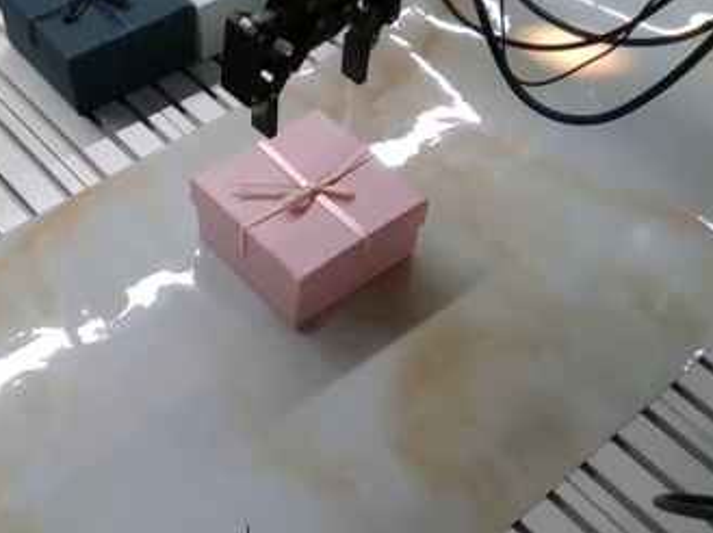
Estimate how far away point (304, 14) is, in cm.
66.1
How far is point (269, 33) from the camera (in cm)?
68.7
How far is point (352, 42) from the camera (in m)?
0.744
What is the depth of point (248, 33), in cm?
63.9
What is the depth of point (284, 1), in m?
0.646
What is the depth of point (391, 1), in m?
0.718
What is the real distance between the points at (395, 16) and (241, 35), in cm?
14.4
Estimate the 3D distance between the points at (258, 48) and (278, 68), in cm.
3.1
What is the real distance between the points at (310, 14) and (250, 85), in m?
0.062
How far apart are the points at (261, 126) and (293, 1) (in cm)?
9.9
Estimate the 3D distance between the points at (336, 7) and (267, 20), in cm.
5.8
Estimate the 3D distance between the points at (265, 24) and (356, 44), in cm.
11.2
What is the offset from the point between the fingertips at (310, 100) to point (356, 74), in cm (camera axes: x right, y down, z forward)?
3.5, -2.2, 1.2
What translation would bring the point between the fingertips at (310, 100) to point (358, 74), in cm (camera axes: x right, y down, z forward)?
3.6, -2.2, 1.0
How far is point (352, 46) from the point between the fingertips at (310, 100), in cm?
5.0
